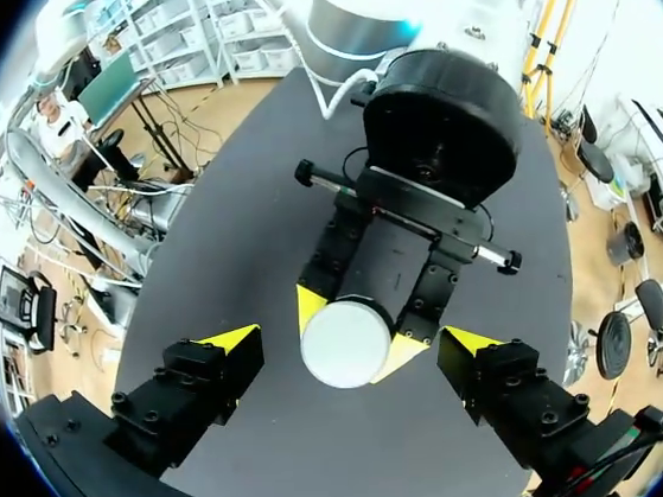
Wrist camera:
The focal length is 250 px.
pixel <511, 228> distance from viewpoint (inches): 12
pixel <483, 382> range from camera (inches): 2
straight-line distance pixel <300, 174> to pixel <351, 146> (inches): 11
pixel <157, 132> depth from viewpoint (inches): 44
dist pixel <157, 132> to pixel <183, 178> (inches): 15
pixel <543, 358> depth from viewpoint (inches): 9
